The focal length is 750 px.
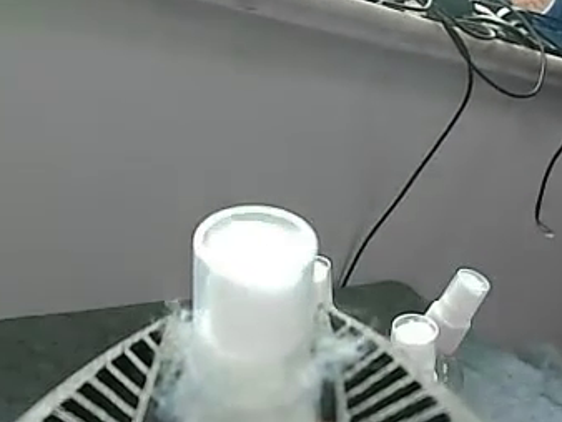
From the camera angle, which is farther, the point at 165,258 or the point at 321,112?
the point at 321,112

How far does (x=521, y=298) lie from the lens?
3.425 ft

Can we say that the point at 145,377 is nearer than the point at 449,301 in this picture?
Yes

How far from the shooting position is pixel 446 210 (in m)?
0.837

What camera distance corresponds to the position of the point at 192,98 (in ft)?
1.811

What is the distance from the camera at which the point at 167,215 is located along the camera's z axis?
0.577 m

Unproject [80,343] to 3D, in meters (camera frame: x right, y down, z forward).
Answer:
(-0.139, 0.092, 0.512)

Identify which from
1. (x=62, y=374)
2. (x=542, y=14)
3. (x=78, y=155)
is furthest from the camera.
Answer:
(x=542, y=14)

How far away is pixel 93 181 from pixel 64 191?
2.3 cm

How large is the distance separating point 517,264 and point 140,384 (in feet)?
3.094

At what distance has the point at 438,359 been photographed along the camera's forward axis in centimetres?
39.7

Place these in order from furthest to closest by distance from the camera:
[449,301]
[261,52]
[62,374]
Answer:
[261,52], [62,374], [449,301]

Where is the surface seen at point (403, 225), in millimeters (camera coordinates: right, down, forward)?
(127, 15, 794)

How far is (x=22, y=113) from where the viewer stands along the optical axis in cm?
46.9

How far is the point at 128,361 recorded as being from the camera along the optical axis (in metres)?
0.120

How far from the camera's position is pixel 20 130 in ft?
1.549

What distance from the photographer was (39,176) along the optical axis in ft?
1.616

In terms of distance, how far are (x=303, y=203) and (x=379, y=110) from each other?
4.43 inches

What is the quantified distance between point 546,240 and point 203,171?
0.603 meters

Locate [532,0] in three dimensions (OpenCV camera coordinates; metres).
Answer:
(0.285, -0.239, 0.882)

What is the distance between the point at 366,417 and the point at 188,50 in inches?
18.11

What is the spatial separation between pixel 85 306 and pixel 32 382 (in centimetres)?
11.2

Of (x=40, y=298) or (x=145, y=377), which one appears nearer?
(x=145, y=377)
